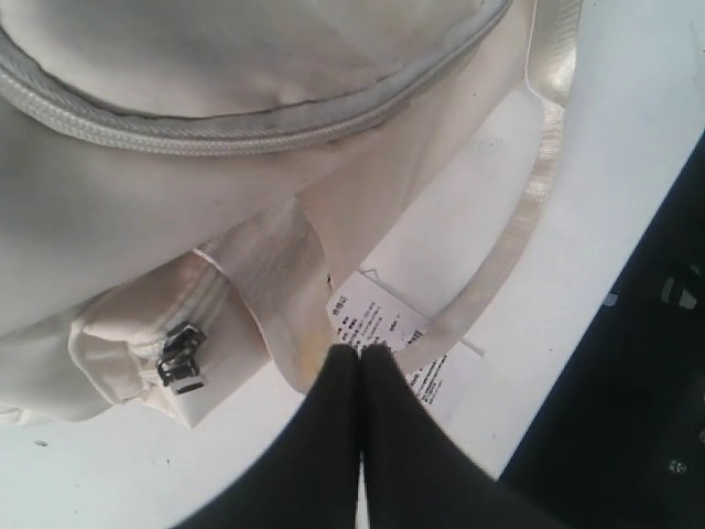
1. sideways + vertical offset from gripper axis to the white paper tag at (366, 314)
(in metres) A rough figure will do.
right: 0.01 m, down: 0.08 m
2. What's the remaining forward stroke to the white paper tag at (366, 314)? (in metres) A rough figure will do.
0.18 m
